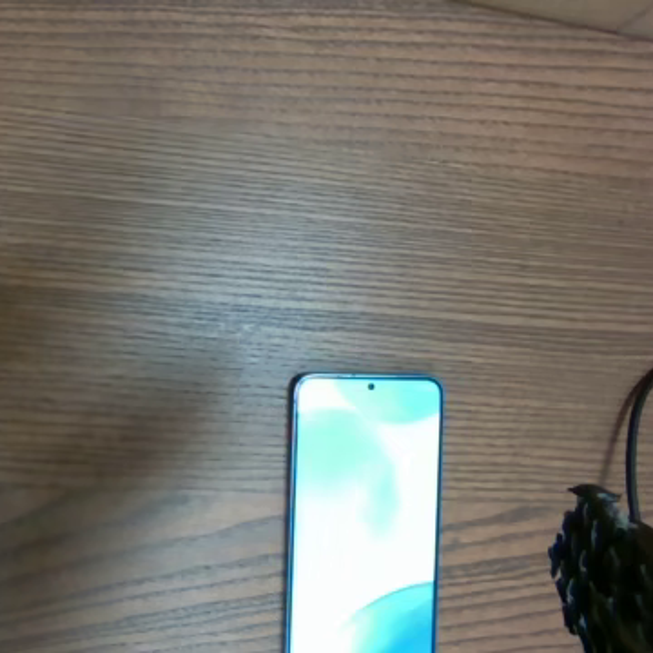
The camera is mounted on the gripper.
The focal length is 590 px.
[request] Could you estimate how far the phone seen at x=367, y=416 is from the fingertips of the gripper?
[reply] 194 mm.
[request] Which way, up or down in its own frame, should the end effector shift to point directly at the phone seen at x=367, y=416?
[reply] Down.
